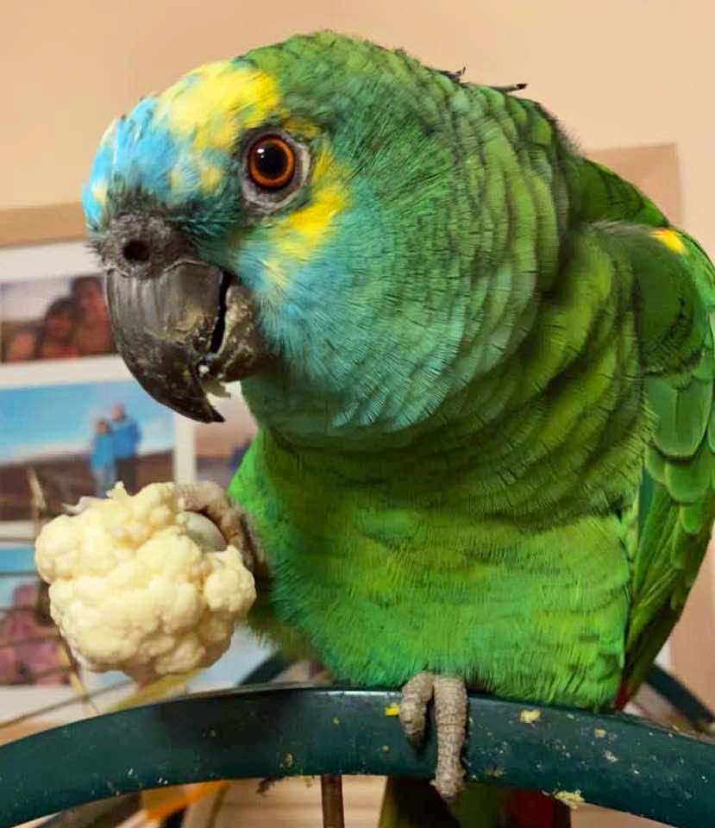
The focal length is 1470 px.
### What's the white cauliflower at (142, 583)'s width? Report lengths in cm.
About 3.6 cm

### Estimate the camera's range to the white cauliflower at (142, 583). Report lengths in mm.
About 243 mm

